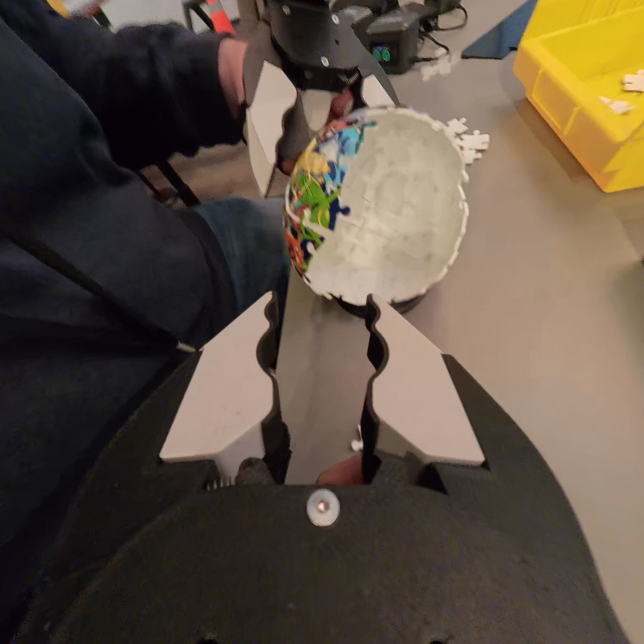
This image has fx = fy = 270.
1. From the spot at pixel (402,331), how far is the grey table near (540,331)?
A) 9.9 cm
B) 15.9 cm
B)
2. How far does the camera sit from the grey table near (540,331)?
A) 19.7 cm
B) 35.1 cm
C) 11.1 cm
A)
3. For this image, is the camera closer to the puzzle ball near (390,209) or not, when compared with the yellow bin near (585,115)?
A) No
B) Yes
B)
